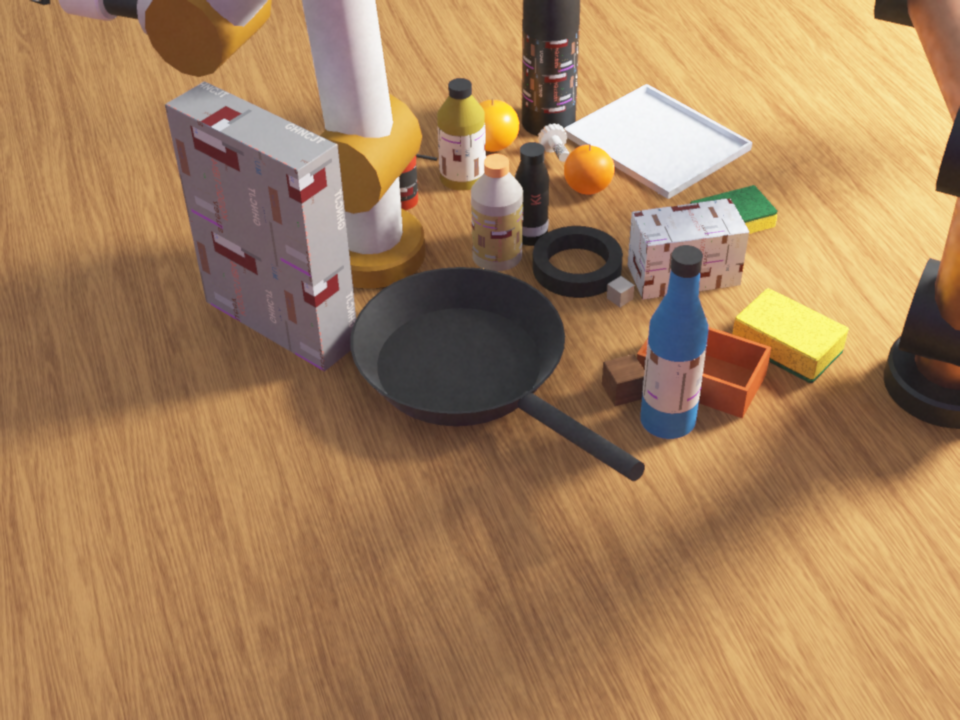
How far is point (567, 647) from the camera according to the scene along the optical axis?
1.247m

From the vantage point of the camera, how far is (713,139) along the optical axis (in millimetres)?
1830

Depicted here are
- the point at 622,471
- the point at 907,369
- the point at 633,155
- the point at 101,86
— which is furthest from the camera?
the point at 101,86

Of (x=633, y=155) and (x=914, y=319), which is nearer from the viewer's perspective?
(x=914, y=319)

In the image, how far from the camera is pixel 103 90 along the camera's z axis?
194.8 centimetres

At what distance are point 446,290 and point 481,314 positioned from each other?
50 millimetres

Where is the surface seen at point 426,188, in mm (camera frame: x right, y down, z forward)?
(-71, -227, 1764)

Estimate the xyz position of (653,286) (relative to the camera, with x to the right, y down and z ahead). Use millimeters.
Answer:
(206, -87, 1586)

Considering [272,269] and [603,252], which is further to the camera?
[603,252]

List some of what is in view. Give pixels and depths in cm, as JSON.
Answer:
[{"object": "tray", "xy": [659, 140], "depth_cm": 183.0}, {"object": "bottle", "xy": [676, 351], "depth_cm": 134.5}]

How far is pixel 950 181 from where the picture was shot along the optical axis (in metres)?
1.183

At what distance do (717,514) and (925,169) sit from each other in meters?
0.684

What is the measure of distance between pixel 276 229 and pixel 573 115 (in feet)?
1.925

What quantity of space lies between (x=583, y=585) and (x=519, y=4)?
44.39 inches

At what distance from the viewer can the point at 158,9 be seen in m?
1.468

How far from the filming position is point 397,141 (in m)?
1.528

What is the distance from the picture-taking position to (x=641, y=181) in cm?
176.5

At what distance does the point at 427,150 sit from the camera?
71.92 inches
